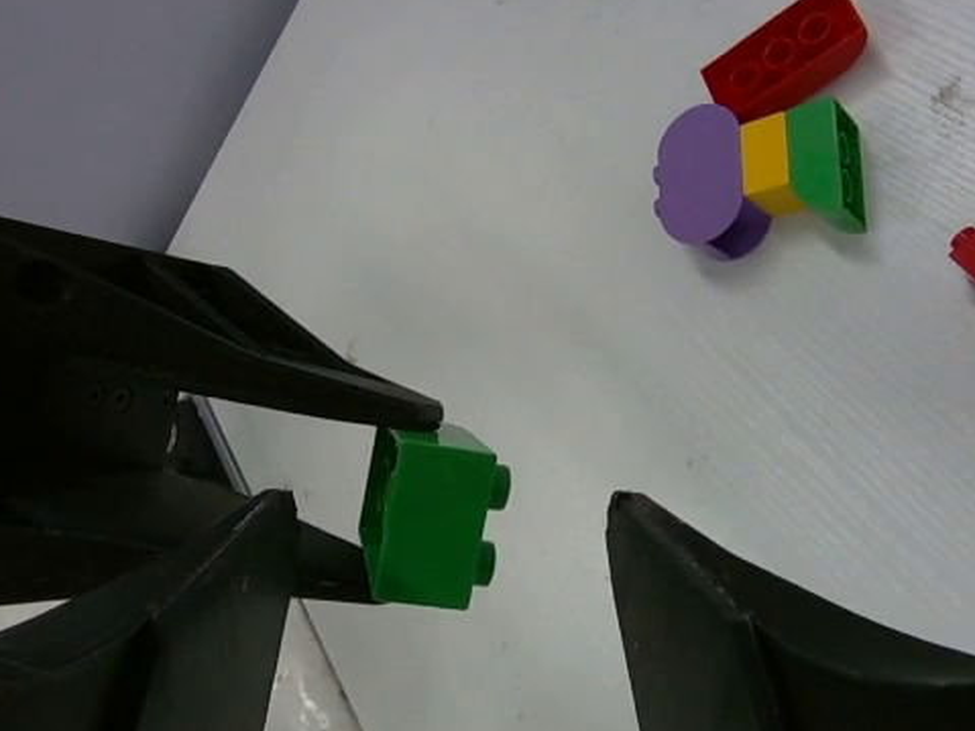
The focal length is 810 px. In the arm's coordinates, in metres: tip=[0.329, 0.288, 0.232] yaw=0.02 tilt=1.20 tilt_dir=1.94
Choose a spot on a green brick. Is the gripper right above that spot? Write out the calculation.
Green brick: pixel (436, 483)
Going straight down, the gripper lands at: (463, 507)
Offset right in the picture ≈ -0.004 m
Offset up in the picture ≈ 0.004 m
Picture right, in the arm's axes = (cos(yaw), sin(yaw)) = (cos(0.02), sin(0.02)) = (1.000, 0.020)
Picture up, in the arm's axes = (-sin(yaw), cos(yaw)) = (-0.020, 1.000)
Move = offset right × picture right + offset up × picture up = -0.004 × (1.000, 0.020) + 0.004 × (-0.020, 1.000) = (-0.004, 0.004) m
Goal = tip + move = (0.329, 0.288) + (-0.004, 0.004) = (0.325, 0.292) m
Distance to move = √((-0.004)² + 0.004²) = 0.006 m
Lined up (within 0.02 m)? 0.006 < 0.02, so yes
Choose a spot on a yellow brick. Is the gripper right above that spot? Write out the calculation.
Yellow brick: pixel (766, 167)
Going straight down, the gripper lands at: (463, 507)
Offset right in the picture ≈ -0.002 m
Offset up in the picture ≈ 0.147 m
Picture right, in the arm's axes = (cos(yaw), sin(yaw)) = (cos(0.02), sin(0.02)) = (1.000, 0.020)
Picture up, in the arm's axes = (-sin(yaw), cos(yaw)) = (-0.020, 1.000)
Move = offset right × picture right + offset up × picture up = -0.002 × (1.000, 0.020) + 0.147 × (-0.020, 1.000) = (-0.005, 0.147) m
Goal = tip + move = (0.329, 0.288) + (-0.005, 0.147) = (0.324, 0.435) m
Distance to move = √((-0.005)² + 0.147²) = 0.147 m
Lined up (within 0.02 m)? 0.147 ≥ 0.02, so no
